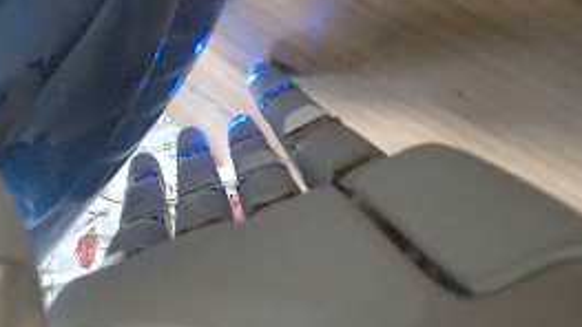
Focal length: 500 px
The actual distance between the spot at (445,122) and the spot at (255,20) is close to 2.8 in.
Relative to the camera, the spot at (558,87) sits at a depth of 4.2 in.
As the crow flies, the spot at (359,113) to the spot at (532,113) is 2.7 in.
The spot at (532,113) sits 4.7 in from the camera.
Looking at the spot at (277,9) and the spot at (361,5), what sits nearer the lens is the spot at (361,5).
Of the spot at (445,122) and the spot at (255,20), the one farther from the camera is the spot at (255,20).
Measured point to point, the spot at (558,87) and the spot at (361,5) are 1.7 in apart.
The range from the camera to the spot at (359,113) is 7.2 in.
